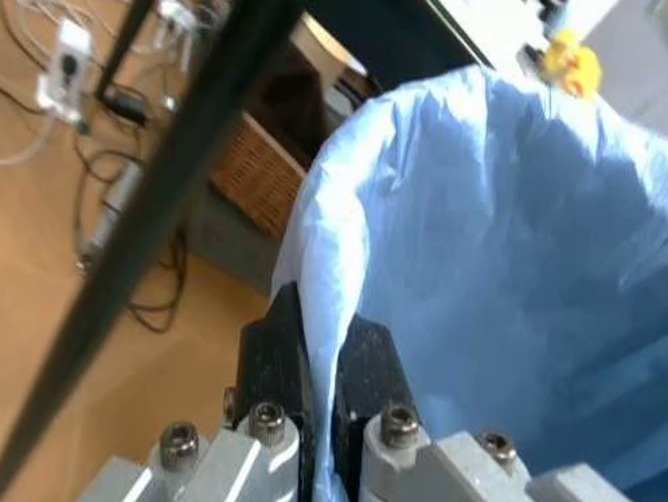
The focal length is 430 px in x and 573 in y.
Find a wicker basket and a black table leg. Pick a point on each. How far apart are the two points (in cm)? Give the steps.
Wicker basket: pixel (256, 174), depth ≈ 109.9 cm
Black table leg: pixel (265, 14), depth ≈ 28.0 cm
Difference in the image plane ≈ 12.1 cm
Depth difference = 109.9 − 28.0 = 81.9 cm
Straight-line distance = √(difference in the image plane² + depth difference²) = √(12.1² + 81.9²) = 82.8 cm
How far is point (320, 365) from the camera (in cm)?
10.2
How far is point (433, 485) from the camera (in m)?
0.077
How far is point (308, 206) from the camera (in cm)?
11.7
